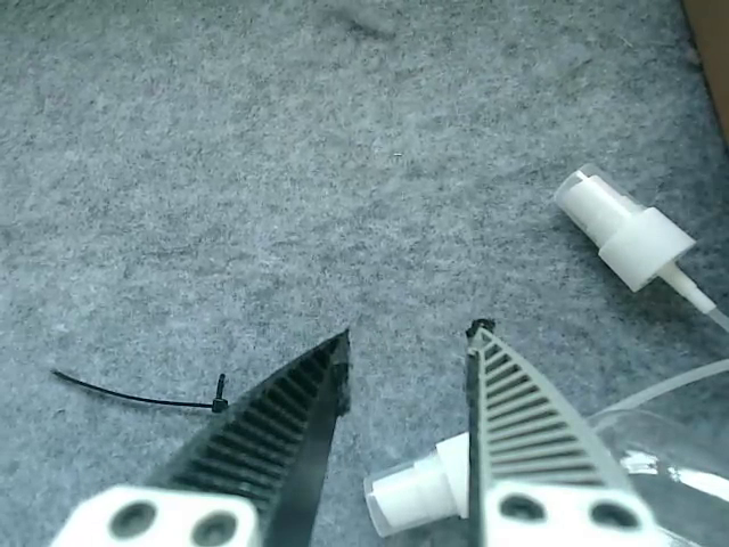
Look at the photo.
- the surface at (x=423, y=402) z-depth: 17 centimetres
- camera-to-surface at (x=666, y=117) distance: 19 centimetres
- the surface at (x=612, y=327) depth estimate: 17 centimetres
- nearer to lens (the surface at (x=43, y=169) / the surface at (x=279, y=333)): The surface at (x=279, y=333)
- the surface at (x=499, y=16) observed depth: 21 centimetres
